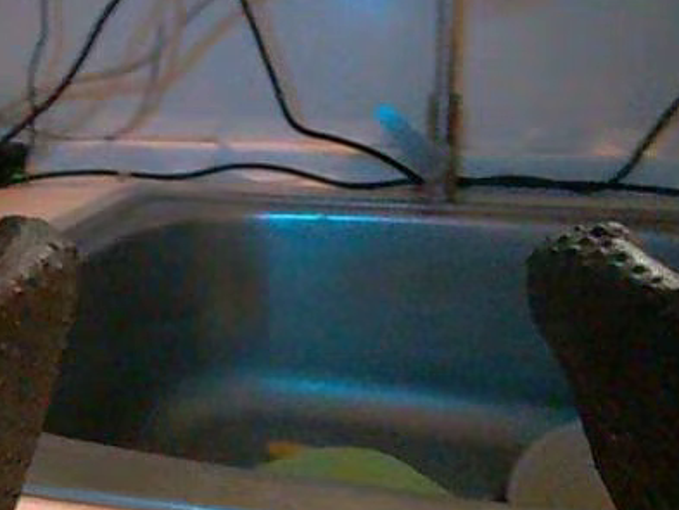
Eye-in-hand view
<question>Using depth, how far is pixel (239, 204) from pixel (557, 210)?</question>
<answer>25.0cm</answer>
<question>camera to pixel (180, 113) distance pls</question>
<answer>63.7cm</answer>
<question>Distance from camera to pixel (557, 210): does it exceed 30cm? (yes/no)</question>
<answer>Yes</answer>
